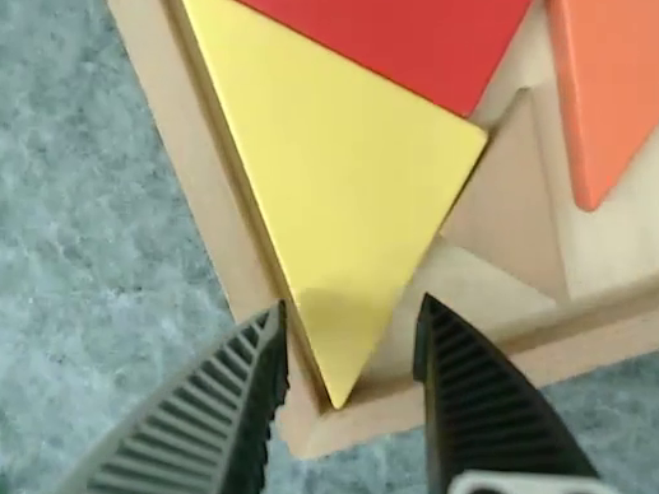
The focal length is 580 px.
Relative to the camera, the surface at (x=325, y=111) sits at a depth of 11.3 cm.
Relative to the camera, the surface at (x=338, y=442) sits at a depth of 13.5 cm.
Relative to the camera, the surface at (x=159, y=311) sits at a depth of 13.6 cm.
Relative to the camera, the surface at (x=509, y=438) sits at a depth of 8.5 cm.
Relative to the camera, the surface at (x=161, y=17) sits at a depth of 11.1 cm.
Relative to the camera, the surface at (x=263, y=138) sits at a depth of 11.5 cm.
